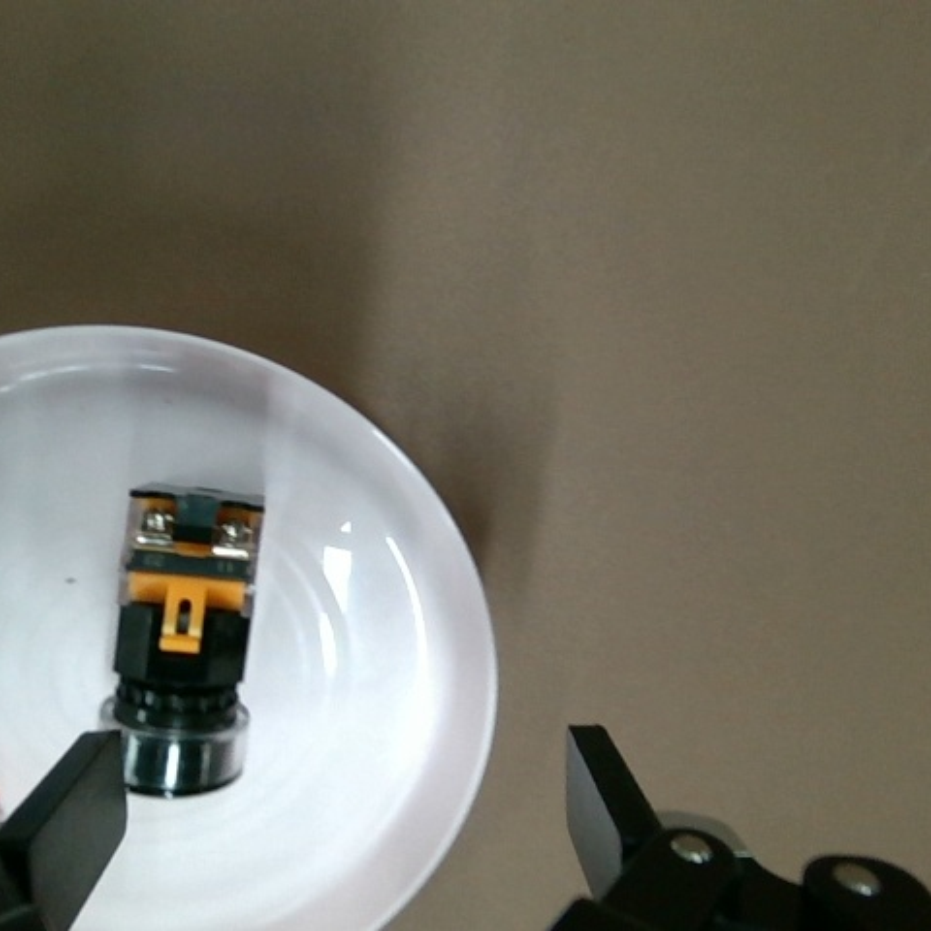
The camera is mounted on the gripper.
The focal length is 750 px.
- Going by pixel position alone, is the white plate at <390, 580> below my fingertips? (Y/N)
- N
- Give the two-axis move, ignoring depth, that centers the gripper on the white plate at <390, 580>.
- right 1.0 cm, then up 2.6 cm
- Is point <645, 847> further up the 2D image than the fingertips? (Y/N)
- N
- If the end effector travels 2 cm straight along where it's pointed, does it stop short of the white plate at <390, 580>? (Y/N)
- Y
